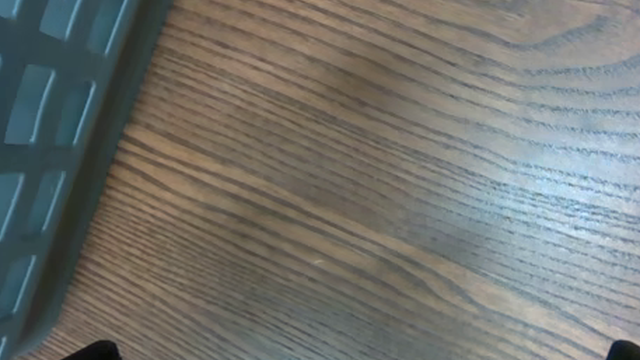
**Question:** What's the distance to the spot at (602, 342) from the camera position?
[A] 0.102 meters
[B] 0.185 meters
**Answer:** B

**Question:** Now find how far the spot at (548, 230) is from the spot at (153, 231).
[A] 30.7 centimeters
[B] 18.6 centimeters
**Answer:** B

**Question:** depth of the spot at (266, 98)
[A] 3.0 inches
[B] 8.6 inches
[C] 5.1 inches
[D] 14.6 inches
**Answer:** B

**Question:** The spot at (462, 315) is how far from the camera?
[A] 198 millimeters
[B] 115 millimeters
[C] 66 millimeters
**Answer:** A

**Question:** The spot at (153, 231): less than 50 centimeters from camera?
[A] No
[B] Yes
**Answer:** B

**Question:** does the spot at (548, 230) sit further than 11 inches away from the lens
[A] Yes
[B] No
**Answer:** B

